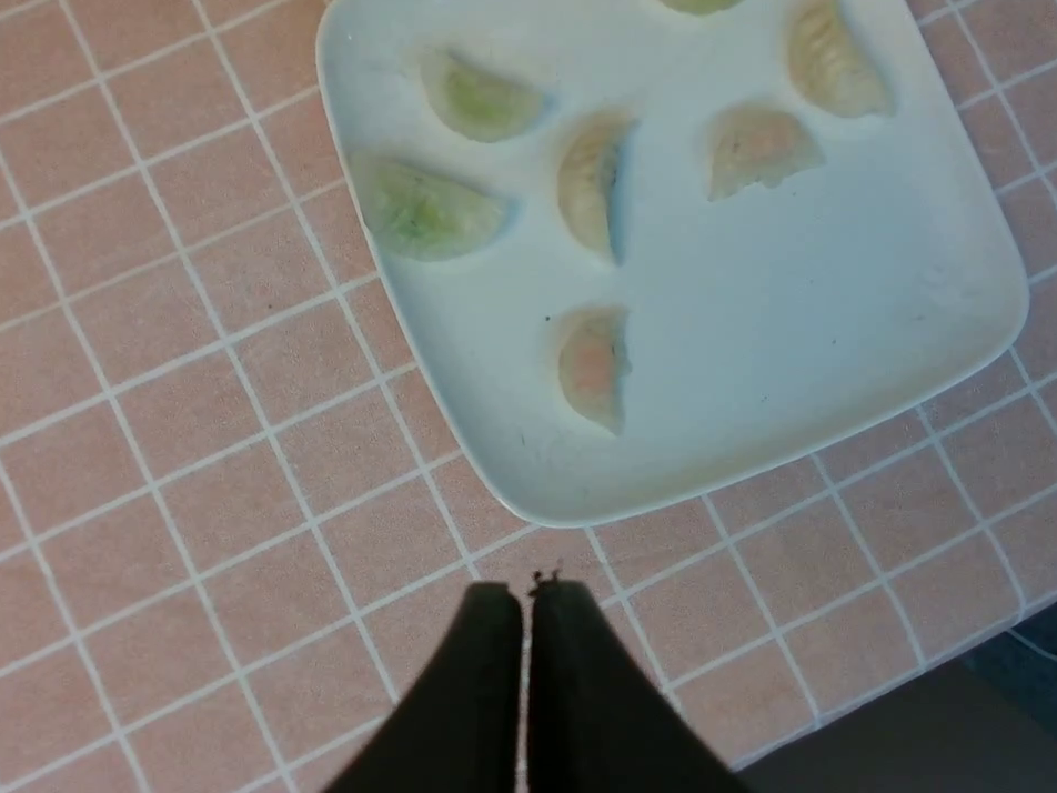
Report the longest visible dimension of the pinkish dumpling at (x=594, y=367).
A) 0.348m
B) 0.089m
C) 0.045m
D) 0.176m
C)
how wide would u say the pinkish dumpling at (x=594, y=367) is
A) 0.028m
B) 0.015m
A)
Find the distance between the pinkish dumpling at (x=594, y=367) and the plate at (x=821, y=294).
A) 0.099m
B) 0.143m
A)
